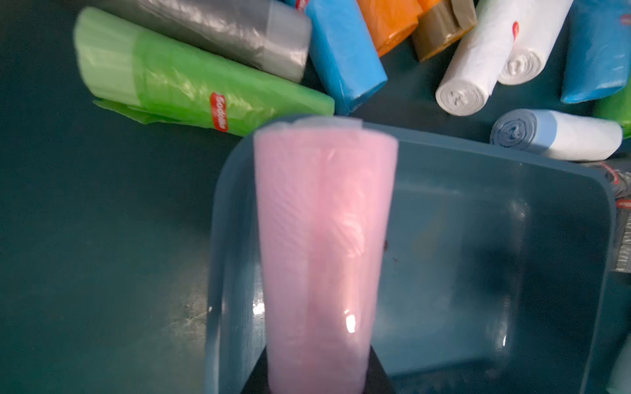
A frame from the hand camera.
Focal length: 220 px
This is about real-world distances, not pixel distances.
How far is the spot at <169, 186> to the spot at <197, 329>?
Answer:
0.112m
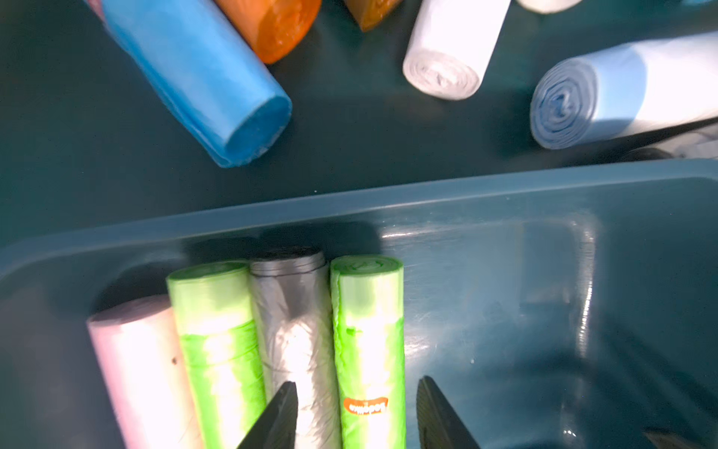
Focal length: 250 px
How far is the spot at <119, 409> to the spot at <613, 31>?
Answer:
0.359m
